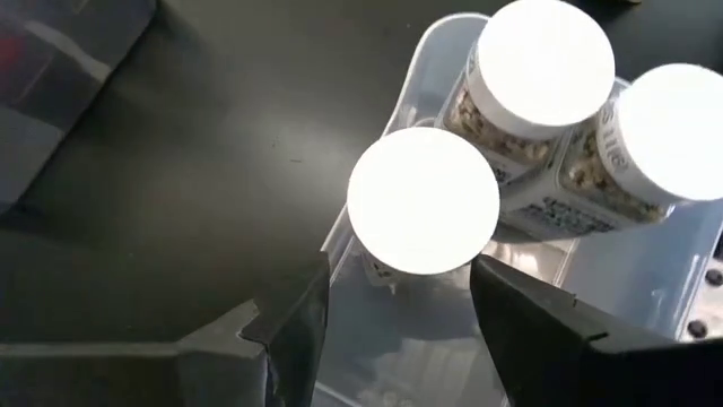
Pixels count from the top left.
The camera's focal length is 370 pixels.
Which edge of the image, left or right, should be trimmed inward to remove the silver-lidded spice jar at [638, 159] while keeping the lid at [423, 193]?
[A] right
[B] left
A
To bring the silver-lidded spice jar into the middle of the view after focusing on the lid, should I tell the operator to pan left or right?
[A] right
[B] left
A
